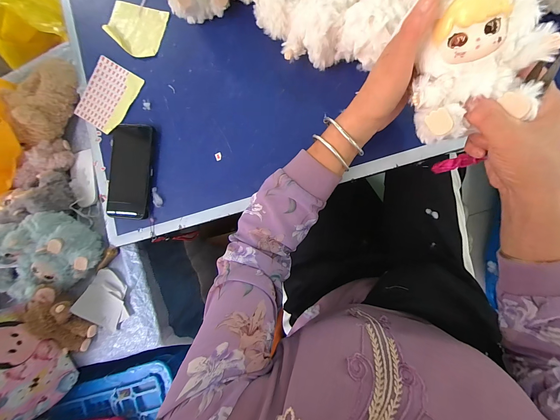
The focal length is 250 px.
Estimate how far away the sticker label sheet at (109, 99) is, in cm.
46.0
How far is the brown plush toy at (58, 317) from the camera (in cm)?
45.3
